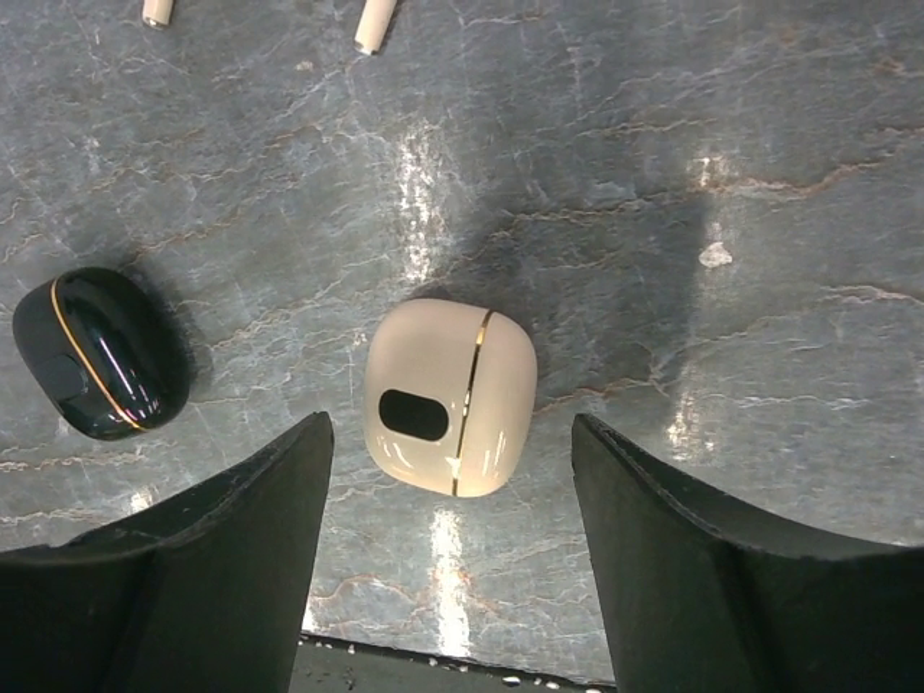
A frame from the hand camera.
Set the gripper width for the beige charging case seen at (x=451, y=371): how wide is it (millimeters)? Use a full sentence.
The beige charging case seen at (x=451, y=371) has a width of 43 millimeters.
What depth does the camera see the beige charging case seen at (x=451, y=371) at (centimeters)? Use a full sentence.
In this image, the depth of the beige charging case seen at (x=451, y=371) is roughly 13.7 centimeters.
